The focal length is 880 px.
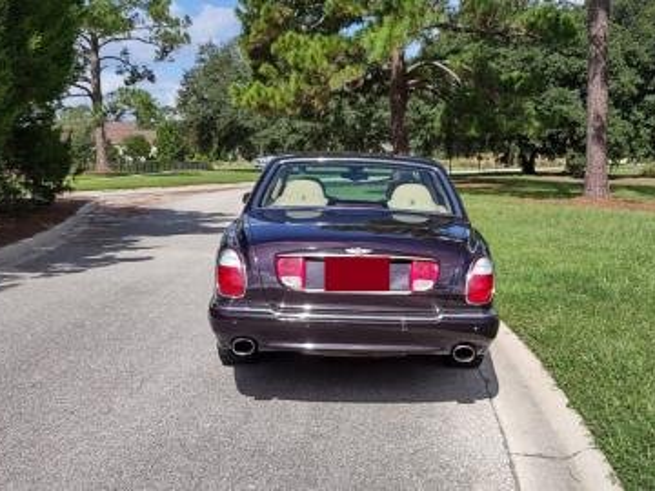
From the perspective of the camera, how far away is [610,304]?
7.58 meters

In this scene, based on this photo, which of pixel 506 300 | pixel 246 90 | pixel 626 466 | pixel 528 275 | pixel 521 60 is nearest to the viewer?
pixel 626 466

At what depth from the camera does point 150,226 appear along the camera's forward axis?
17.7m

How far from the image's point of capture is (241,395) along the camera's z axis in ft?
18.1

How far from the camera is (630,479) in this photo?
3.77 meters

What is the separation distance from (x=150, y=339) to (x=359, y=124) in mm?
55227

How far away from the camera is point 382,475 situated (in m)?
4.18

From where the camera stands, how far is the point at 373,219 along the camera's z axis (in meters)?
5.63

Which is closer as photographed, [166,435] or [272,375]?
[166,435]

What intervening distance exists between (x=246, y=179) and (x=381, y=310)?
43034 mm

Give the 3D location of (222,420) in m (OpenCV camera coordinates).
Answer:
(-0.59, 0.99, 5.01)

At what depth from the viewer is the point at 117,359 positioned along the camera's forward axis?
640 centimetres

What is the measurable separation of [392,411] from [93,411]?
172cm

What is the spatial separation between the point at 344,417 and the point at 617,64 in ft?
157

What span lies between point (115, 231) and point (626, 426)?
44.0 feet

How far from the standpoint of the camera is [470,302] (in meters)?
5.07

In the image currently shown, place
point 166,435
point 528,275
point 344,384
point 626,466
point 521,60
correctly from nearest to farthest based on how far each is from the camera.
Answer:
point 626,466 → point 166,435 → point 344,384 → point 528,275 → point 521,60

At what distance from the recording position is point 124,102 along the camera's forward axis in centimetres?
4931

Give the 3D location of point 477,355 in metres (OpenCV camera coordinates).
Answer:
(0.91, 0.67, 5.28)

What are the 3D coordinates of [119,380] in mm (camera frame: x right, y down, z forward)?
(-1341, 877, 5811)

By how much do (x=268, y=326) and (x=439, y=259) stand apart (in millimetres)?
1049

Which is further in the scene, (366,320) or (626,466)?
(366,320)

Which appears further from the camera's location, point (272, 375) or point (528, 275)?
point (528, 275)
